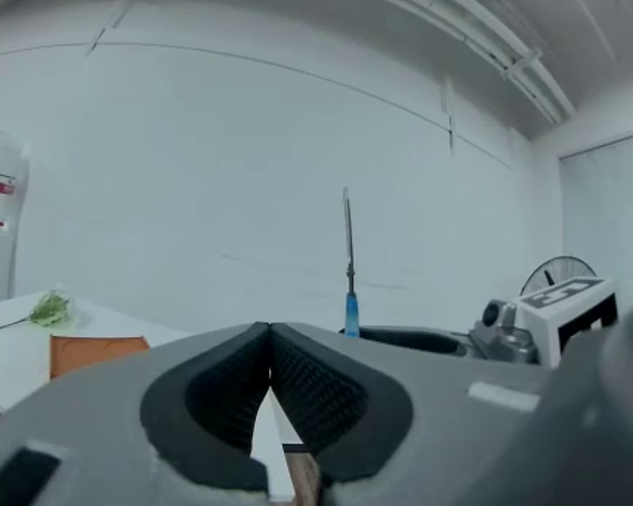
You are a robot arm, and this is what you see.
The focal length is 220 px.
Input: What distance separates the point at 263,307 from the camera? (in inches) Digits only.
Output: 41.1
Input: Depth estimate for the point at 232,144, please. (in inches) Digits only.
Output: 37.1
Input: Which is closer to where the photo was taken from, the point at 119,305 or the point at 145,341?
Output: point at 145,341
